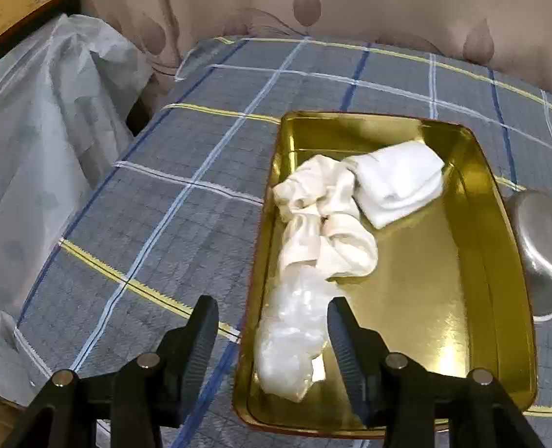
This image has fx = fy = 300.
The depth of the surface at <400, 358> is 7.6 cm.
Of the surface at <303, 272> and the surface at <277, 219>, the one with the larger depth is the surface at <277, 219>.
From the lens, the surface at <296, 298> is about 16.1 cm away.
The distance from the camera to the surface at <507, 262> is 16.0 cm.
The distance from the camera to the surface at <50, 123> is 48.9 cm.
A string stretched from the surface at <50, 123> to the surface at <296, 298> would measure 65.5 cm.
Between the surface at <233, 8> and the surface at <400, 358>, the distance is 57.0 cm.
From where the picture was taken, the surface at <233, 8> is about 43.4 cm away.
